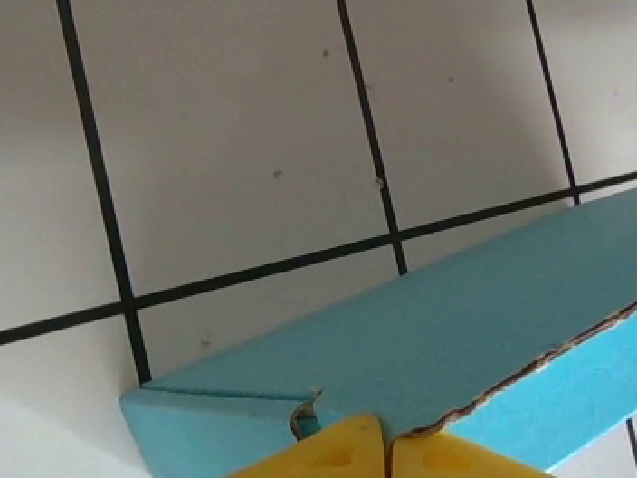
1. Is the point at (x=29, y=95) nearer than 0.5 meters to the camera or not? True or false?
true
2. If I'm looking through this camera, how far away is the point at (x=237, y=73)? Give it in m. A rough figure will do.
0.25
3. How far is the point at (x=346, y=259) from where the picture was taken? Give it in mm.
259
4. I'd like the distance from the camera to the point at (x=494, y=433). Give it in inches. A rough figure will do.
4
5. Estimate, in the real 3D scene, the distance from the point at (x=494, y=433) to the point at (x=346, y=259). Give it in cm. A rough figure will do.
16
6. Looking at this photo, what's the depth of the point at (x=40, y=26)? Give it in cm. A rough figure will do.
22
